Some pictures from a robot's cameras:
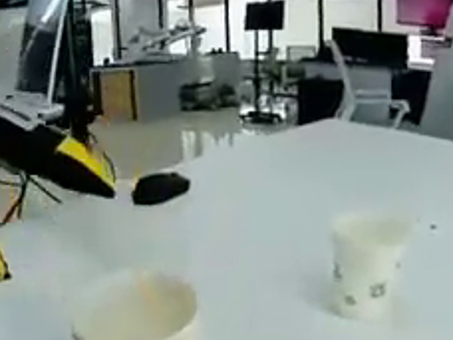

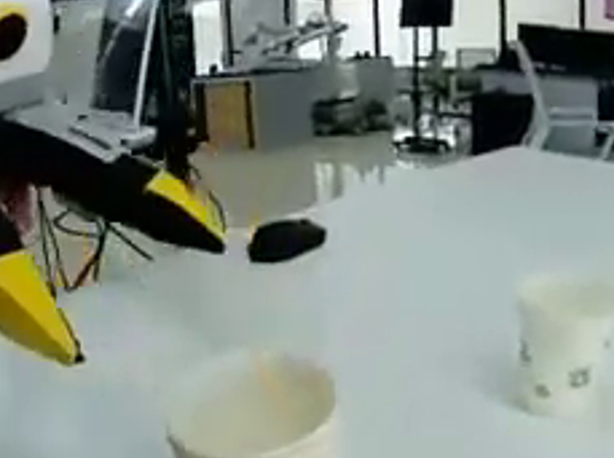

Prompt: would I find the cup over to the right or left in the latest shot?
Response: Right

